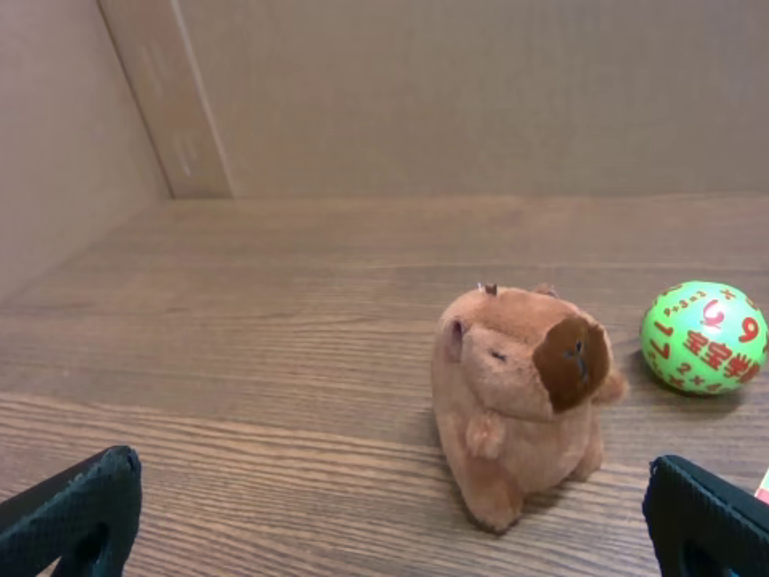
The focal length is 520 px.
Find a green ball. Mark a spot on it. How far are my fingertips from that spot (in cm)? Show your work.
Where the fingertips would meet: pixel (392, 474), depth ≈ 9.5 cm
Green ball: pixel (704, 326), depth ≈ 27.8 cm
Forward = object depth - fingertip depth = 27.8 - 9.5 = 18.3 cm
Right of the fingertips ≈ 16.6 cm
Down from the fingertips ≈ -1.4 cm
Distance = sqrt(forward^2 + right^2 + down^2) = sqrt(18.3^2 + 16.6^2 + (-1.4)^2) = 24.7 cm
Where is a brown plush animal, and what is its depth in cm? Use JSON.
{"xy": [526, 375], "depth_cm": 21.0}
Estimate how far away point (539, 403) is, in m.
0.213
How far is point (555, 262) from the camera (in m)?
0.462
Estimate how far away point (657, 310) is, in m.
0.303
